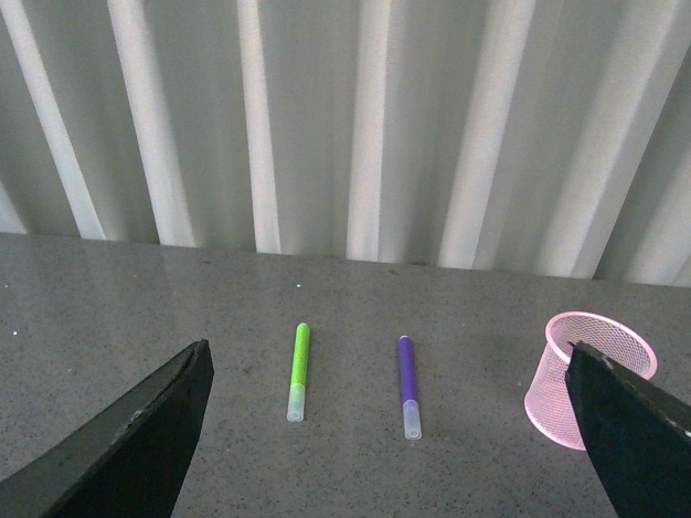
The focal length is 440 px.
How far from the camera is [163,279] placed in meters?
0.627

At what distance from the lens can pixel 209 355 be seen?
0.099 m

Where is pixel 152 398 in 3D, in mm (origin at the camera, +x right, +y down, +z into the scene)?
(-34, 24, 76)

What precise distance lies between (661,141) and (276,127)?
0.519 m

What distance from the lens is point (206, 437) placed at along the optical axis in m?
0.401

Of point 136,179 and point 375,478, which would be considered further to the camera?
point 136,179

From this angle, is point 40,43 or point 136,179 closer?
point 40,43

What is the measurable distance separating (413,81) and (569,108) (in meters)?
0.215

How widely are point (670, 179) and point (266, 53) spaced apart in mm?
564

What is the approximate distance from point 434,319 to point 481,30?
0.357m

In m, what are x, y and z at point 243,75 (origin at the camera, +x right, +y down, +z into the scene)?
(-0.128, -0.229, 0.554)

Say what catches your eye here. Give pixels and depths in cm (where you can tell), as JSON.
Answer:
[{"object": "purple pen", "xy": [410, 386], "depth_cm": 45.7}, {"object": "cup", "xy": [553, 392]}]

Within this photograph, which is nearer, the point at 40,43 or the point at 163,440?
the point at 163,440

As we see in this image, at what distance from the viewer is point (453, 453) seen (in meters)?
0.398

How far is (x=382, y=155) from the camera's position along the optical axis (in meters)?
0.592

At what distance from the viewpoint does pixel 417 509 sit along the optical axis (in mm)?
351

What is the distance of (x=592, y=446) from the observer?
3.54 inches

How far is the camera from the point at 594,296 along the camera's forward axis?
63.5 cm
